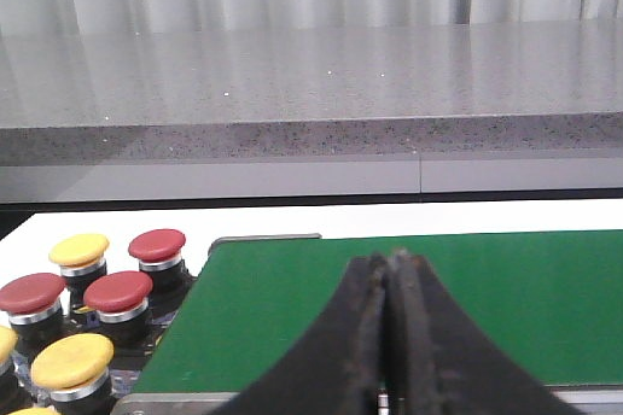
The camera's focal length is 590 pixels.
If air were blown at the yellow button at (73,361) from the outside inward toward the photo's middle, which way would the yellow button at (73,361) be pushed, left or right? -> Right
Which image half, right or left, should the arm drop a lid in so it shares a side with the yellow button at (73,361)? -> Left
